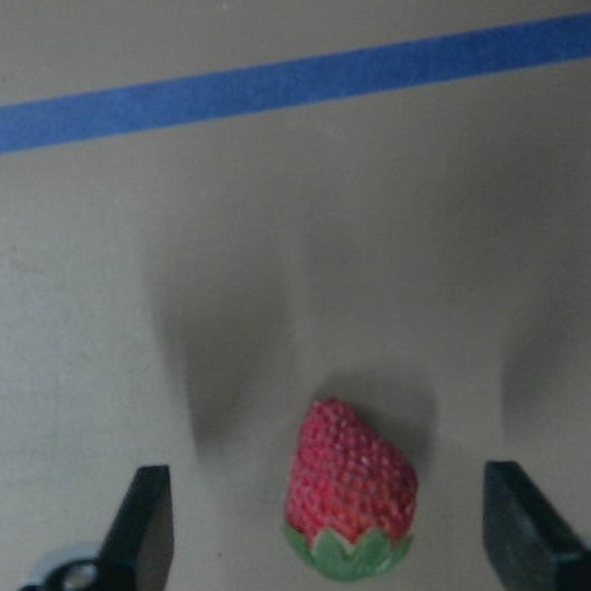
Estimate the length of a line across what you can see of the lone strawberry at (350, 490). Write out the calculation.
Actual size ~ 2.9 cm
Edge pixels: (288, 481), (414, 501)
Apparent size = sqrt((414 - 288)**2 + (501 - 481)**2) = 128 px
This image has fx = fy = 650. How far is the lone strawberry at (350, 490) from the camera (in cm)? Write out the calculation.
Depth = focal length * actual size / apparent size = 650 * 2.9 / 128 = 14.7 cm
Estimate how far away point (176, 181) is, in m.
0.151
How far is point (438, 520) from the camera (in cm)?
18.0
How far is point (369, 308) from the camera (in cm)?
16.3
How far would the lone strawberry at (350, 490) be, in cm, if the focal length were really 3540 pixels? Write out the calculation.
Depth = focal length * actual size / apparent size = 3540 * 2.9 / 128 = 80.2 cm
